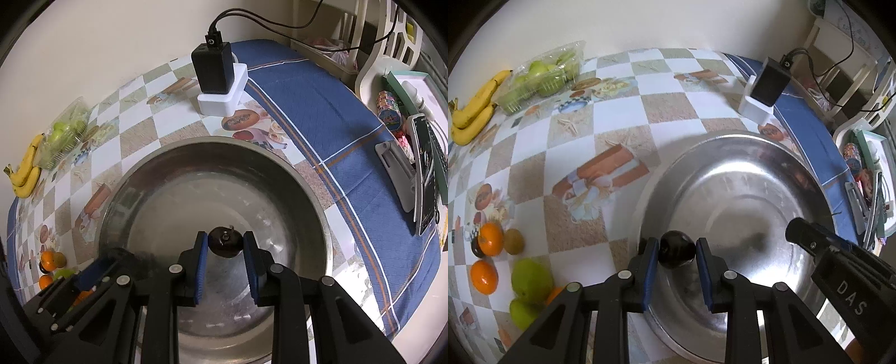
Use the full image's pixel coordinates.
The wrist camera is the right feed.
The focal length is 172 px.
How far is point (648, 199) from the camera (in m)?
0.134
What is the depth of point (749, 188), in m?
0.179
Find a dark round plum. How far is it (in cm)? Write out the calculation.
Location: (677, 248)
Opposite edges: (675, 268), (679, 231)
Span in the image = sqrt((679 - 675)**2 + (268 - 231)**2) = 37 px
Real span ~ 2.7 cm
Distance from the camera = focal length * real span / span in the image = 172 * 2.7 / 37 = 12.6 cm
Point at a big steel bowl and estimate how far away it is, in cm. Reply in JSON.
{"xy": [728, 179], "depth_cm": 17.8}
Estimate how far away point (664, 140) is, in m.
0.188
